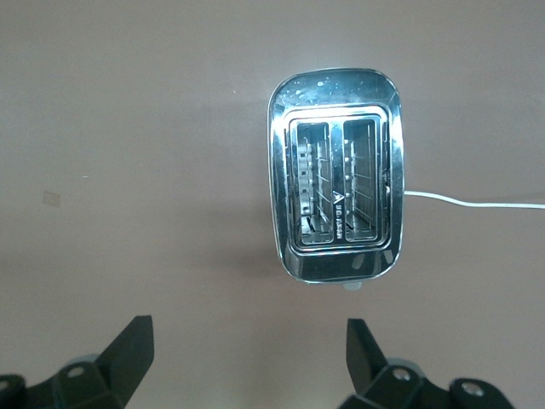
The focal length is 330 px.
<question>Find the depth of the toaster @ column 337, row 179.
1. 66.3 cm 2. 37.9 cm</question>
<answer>2. 37.9 cm</answer>
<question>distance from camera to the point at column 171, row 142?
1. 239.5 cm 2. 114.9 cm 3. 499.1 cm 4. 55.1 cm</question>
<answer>4. 55.1 cm</answer>
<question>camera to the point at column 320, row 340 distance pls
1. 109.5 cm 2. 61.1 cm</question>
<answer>2. 61.1 cm</answer>
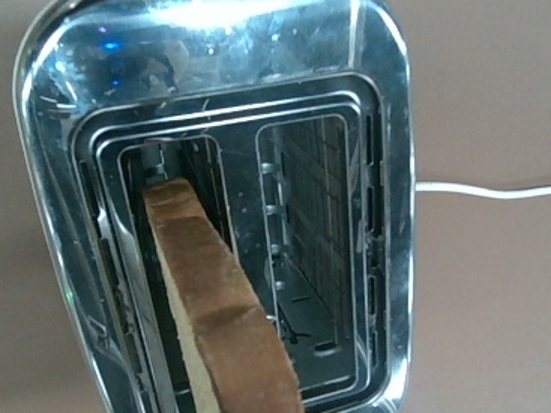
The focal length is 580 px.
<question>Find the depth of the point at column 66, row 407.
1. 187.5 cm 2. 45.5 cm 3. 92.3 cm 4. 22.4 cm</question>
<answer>2. 45.5 cm</answer>
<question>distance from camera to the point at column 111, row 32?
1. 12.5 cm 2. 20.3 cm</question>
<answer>2. 20.3 cm</answer>
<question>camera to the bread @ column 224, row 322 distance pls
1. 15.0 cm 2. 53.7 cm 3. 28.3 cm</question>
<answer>1. 15.0 cm</answer>
